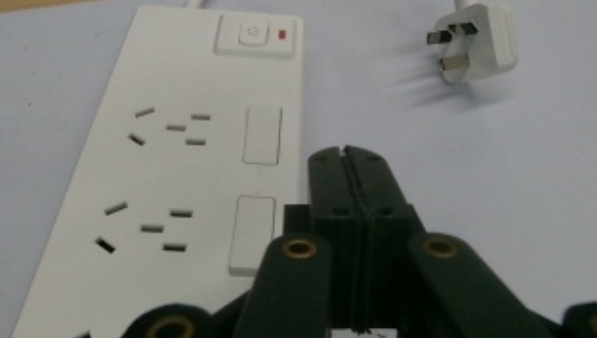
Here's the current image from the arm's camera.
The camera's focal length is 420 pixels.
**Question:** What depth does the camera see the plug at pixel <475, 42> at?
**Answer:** Looks like 20.2 centimetres.

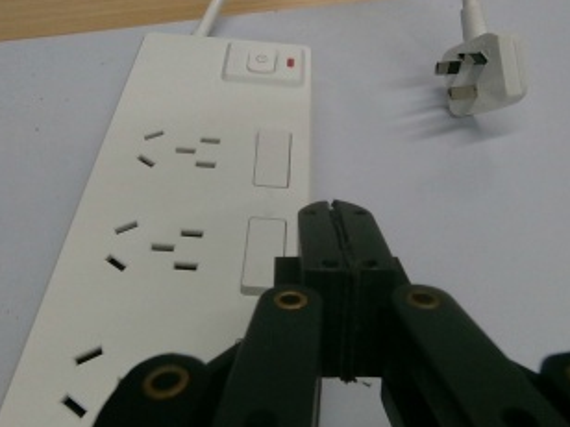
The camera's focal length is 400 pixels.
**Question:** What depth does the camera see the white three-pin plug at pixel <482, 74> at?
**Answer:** Looks like 19.6 centimetres.

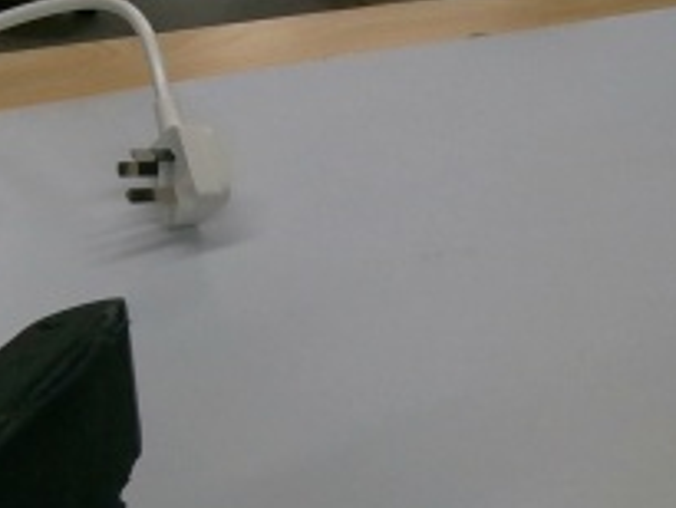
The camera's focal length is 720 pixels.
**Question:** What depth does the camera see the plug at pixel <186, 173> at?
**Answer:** Looks like 29.1 centimetres.

